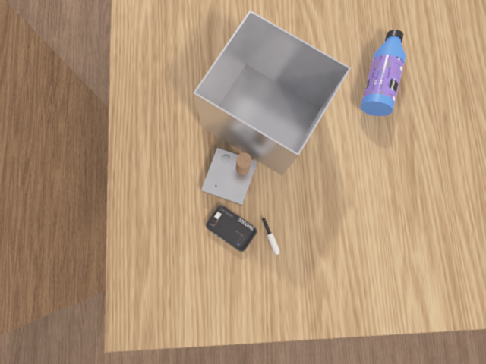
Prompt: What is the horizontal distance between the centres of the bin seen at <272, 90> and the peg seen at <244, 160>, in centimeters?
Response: 10.9

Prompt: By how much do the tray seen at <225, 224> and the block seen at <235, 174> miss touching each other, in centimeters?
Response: 1.1

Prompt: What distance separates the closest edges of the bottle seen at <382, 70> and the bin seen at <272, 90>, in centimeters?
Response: 6.2

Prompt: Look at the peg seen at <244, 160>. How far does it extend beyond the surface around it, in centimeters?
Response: 6.2

